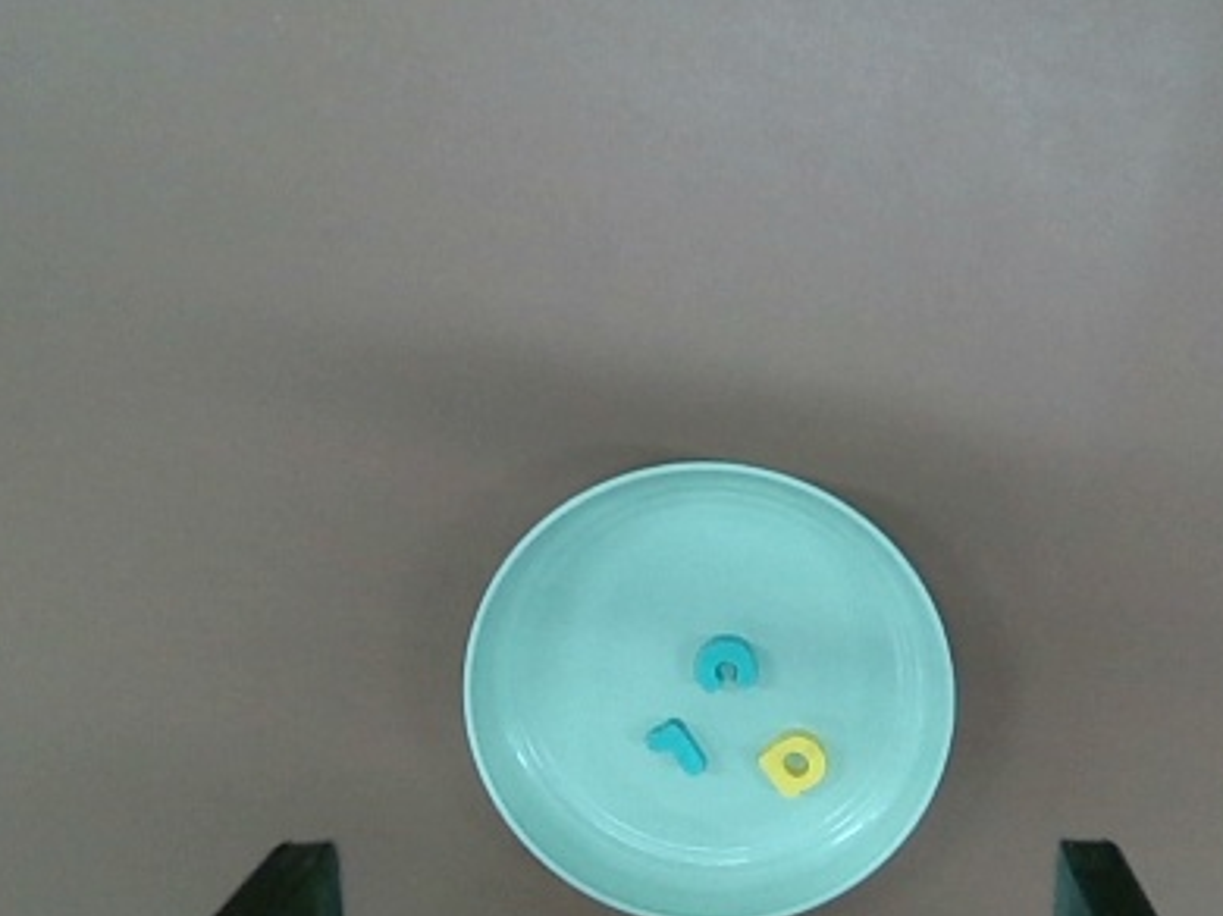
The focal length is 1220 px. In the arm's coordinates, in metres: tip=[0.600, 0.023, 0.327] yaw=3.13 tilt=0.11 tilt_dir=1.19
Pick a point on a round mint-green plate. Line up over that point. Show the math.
Round mint-green plate: at (666, 566)
Going straight down, the gripper lands at: (785, 406)
Offset right in the picture ≈ -0.050 m
Offset up in the picture ≈ -0.066 m
Picture right, in the arm's axes = (cos(yaw), sin(yaw)) = (cos(3.13), sin(3.13)) = (-1.000, 0.012)
Picture up, in the arm's axes = (-sin(yaw), cos(yaw)) = (-0.012, -1.000)
Move = offset right * picture right + offset up * picture up = -0.050 * (-1.000, 0.012) + (-0.066) * (-0.012, -1.000) = (0.051, 0.065) m
New position = tip + move = (0.600, 0.023) + (0.051, 0.065) = (0.651, 0.088) m
Distance to move = sqrt(0.051^2 + 0.065^2) = 0.083 m
Lined up to begin with (within 0.02 m)? 0.083 >= 0.02, so no
